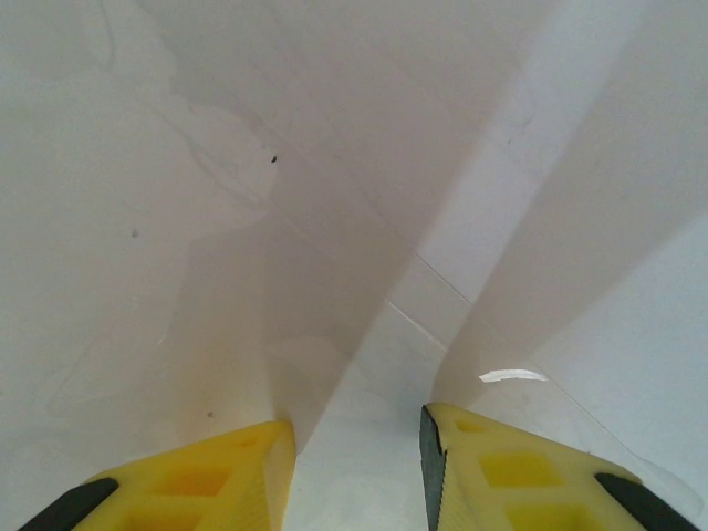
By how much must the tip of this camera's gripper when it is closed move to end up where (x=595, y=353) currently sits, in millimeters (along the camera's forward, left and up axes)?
(1, -53, 16)

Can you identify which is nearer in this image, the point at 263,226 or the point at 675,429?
the point at 263,226

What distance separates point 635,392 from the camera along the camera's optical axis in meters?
0.100

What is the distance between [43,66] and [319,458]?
0.089 meters

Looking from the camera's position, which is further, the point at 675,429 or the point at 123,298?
the point at 675,429

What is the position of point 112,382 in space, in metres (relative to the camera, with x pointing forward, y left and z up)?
(0.086, 0.047, -0.023)

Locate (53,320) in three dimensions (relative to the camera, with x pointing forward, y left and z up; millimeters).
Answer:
(80, 54, -10)

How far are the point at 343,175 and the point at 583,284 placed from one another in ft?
0.177

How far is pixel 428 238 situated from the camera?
0.081m

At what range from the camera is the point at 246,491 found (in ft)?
0.203

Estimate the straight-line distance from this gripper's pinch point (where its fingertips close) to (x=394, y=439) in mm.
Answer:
11

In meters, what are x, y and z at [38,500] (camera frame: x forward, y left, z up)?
(0.095, 0.068, -0.052)

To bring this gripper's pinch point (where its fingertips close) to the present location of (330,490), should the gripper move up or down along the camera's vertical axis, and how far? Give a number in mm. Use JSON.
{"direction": "down", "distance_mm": 18}

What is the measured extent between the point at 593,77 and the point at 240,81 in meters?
0.059

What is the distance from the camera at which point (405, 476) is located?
0.336 feet

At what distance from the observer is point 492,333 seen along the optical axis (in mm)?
90

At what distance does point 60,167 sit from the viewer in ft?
0.230

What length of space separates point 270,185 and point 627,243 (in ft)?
0.230

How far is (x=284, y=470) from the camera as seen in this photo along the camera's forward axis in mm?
87

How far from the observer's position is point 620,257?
0.086 meters

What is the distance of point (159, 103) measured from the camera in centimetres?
6.8

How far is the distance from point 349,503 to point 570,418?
5.6cm

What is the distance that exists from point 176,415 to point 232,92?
6.5cm

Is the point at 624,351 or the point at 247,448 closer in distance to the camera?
the point at 247,448

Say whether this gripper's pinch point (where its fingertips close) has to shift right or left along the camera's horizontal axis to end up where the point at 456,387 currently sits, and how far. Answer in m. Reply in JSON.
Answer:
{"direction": "right", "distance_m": 0.022}
